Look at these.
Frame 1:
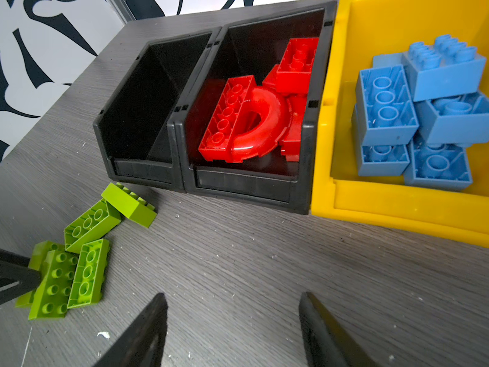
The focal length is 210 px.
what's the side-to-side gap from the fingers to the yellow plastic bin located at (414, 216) Approximately 0.116 metres right.
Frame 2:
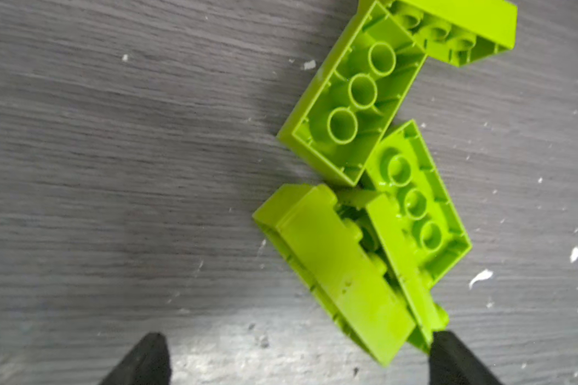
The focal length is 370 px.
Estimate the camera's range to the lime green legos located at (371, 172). Somewhere near 0.154 metres.
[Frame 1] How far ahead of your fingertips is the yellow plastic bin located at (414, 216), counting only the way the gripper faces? About 0.046 metres.
